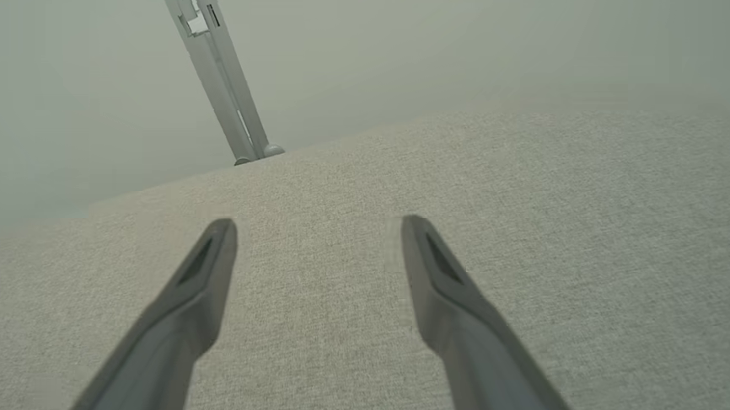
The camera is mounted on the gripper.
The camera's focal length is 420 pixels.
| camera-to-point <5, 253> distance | 15.4 inches. |
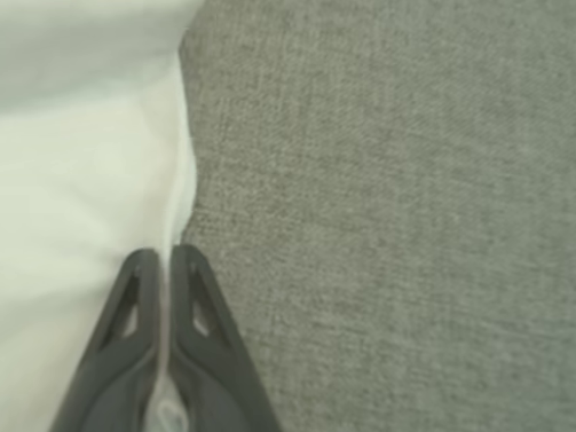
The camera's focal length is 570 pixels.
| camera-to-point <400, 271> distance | 4.3 inches. |
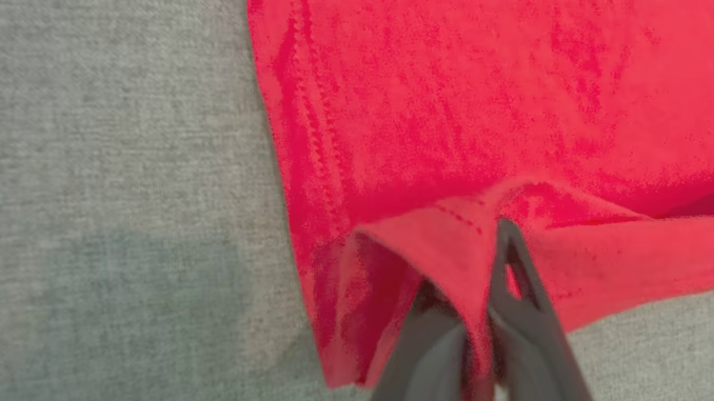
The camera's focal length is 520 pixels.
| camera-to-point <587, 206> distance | 6.0 inches. |
